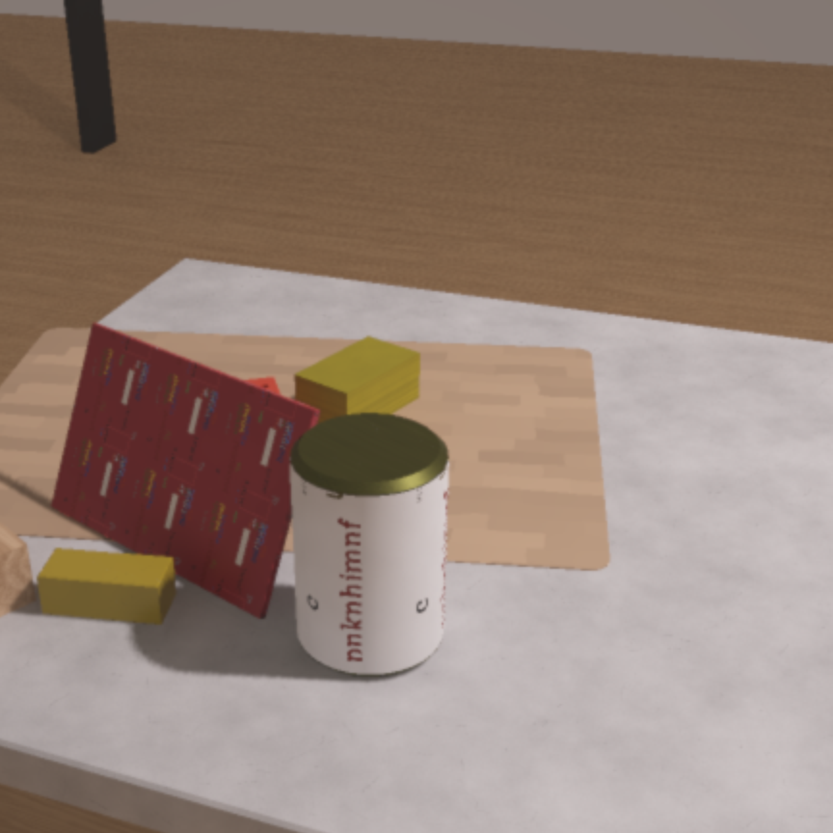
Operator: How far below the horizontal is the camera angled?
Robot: Approx. 28°
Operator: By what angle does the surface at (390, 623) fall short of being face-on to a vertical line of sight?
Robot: Approx. 90°
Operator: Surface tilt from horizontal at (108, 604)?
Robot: Approx. 90°
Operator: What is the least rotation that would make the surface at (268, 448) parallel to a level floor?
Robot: Approx. 65°
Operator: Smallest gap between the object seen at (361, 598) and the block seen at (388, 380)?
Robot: Approx. 16.6 cm
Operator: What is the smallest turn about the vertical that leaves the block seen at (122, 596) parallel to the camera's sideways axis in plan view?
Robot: Approx. 7°
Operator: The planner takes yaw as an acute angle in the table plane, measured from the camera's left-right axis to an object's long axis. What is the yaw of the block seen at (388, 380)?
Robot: Approx. 53°
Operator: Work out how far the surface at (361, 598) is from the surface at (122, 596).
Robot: Approx. 13.6 cm
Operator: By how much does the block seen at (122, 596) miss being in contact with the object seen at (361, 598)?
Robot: Approx. 7.0 cm
